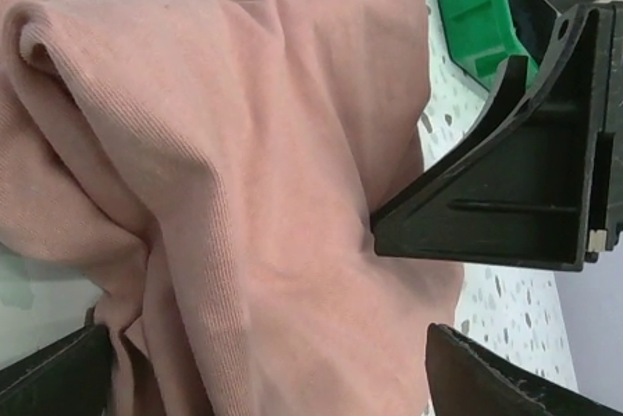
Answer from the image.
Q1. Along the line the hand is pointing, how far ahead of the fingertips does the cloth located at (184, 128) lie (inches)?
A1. 0.6 inches or so.

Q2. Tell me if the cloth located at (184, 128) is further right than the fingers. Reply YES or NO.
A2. NO

